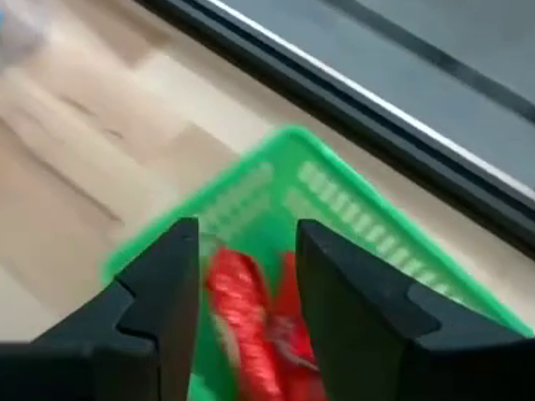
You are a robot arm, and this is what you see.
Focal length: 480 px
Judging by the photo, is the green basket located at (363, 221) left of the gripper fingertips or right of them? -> right
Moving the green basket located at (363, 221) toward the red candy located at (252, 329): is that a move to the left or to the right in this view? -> left
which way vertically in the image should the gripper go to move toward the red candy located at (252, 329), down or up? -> down
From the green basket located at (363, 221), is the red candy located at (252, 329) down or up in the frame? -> down
